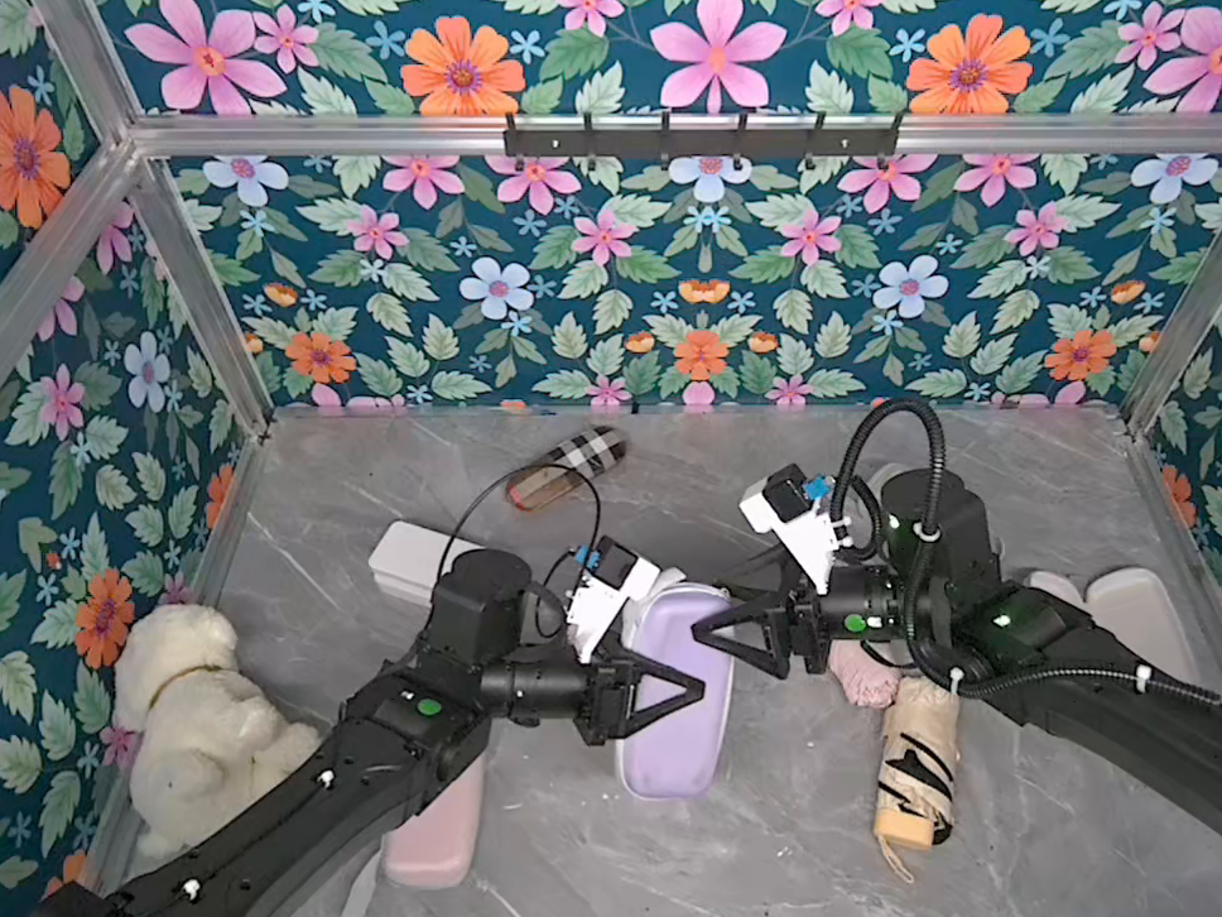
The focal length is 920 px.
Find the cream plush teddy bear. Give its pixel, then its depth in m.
(210, 748), 0.827 m
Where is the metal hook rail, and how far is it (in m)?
(586, 143), 0.936 m
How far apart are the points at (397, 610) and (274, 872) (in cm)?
56.3
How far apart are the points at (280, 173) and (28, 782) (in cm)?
65.1
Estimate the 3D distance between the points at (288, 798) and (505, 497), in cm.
62.9
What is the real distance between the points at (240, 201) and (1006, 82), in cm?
82.4
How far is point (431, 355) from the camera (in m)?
1.197
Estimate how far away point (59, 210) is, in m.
0.860
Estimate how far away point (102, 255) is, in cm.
94.3
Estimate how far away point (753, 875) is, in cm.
85.6
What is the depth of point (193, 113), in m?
0.944
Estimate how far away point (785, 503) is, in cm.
67.2
